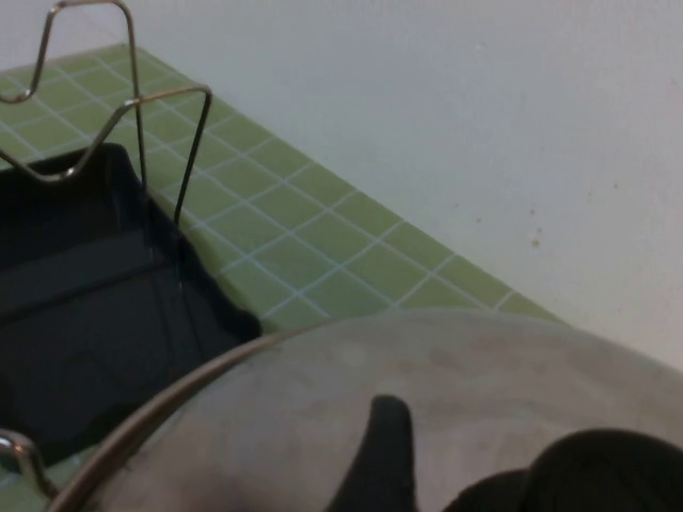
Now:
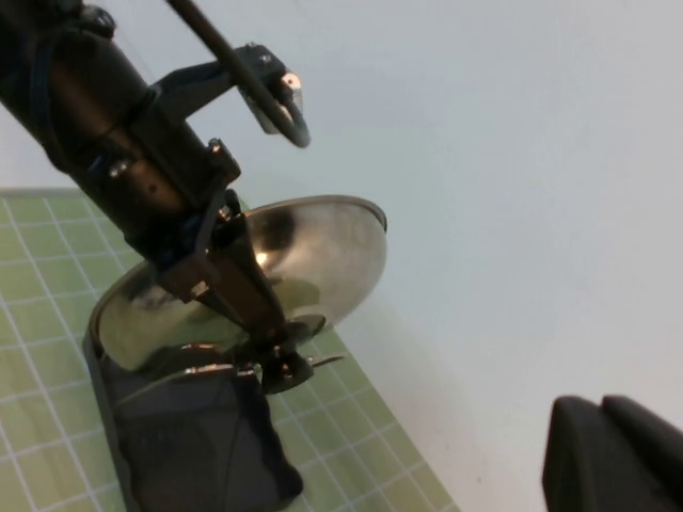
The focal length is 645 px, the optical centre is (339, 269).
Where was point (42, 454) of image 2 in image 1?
out of view
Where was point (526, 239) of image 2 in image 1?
out of view
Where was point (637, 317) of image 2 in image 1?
out of view
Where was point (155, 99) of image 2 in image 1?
moved
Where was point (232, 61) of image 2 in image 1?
moved
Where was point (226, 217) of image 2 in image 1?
moved
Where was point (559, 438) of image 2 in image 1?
on the gripper
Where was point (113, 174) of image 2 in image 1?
moved
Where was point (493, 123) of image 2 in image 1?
out of view
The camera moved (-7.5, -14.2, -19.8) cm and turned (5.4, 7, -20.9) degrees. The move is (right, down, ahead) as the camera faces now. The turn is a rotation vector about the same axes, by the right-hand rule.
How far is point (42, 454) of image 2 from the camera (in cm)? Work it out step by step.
Same point in image 1: out of view, so can't triangulate
Depth by eye ≈ 47.3 cm
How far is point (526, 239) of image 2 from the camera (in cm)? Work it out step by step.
Same point in image 1: out of view, so can't triangulate
Depth by eye ≈ 56.0 cm
